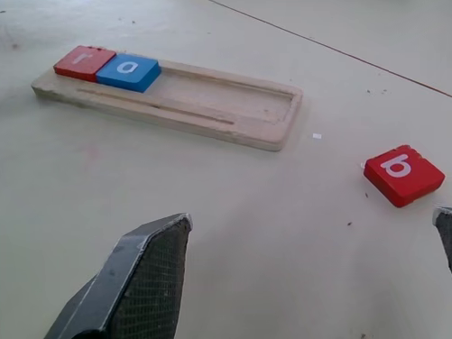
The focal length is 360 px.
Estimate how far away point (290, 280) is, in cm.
14.6
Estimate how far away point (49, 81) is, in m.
0.219
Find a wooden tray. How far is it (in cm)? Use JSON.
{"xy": [228, 106], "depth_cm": 21.6}
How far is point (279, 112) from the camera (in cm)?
21.5
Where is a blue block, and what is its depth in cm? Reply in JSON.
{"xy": [130, 72], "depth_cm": 22.1}
